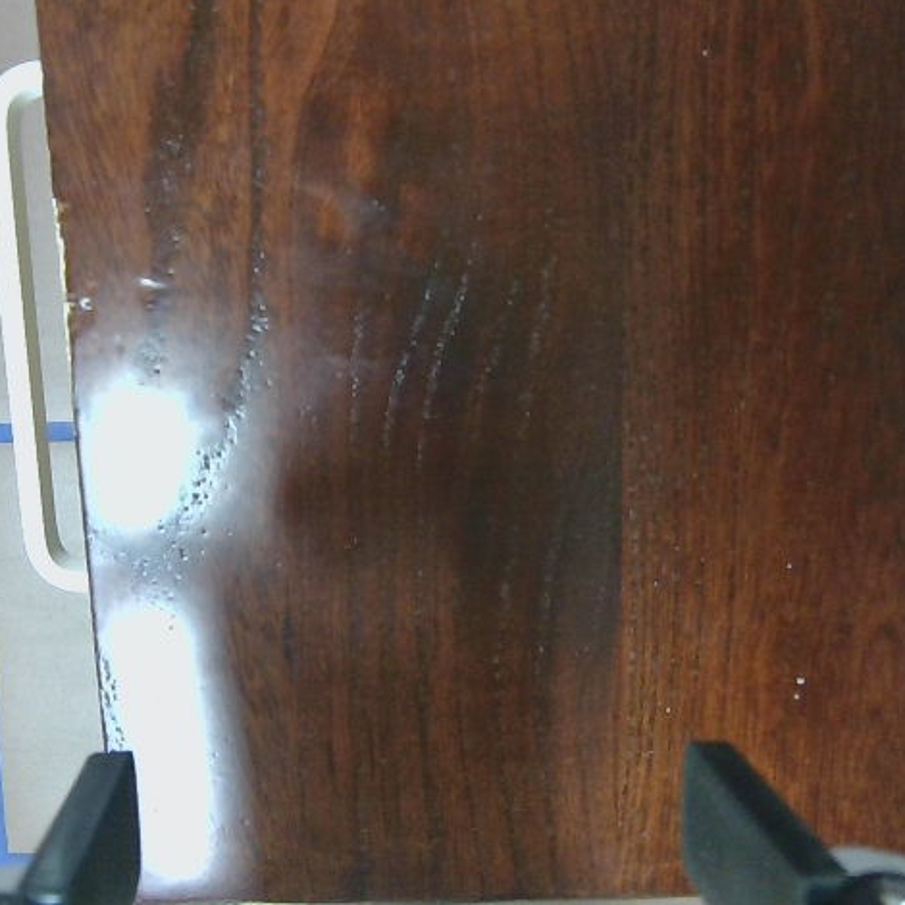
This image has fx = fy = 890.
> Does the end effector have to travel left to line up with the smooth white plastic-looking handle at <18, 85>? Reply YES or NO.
YES.
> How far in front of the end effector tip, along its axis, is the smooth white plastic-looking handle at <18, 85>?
5.1 in.
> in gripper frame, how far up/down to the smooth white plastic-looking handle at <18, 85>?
6.1 in up.
